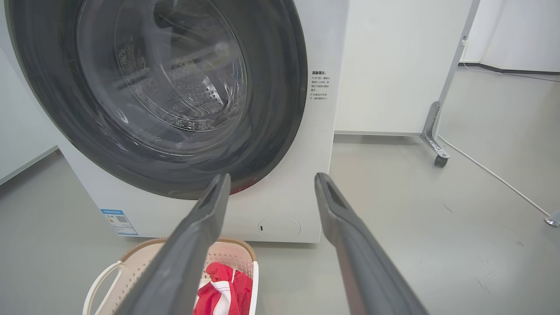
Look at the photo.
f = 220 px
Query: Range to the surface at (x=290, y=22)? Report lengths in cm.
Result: The depth is 31.5 cm.
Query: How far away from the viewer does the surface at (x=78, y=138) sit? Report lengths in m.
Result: It's 0.435 m away.
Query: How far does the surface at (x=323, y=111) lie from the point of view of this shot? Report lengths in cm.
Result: It's 40.4 cm away.
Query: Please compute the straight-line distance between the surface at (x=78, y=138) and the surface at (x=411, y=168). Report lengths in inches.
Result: Around 45.6 in.
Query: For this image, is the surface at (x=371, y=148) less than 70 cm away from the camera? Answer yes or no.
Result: No
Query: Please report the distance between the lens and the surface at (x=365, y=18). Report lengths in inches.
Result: It's roughly 33.0 in from the lens.
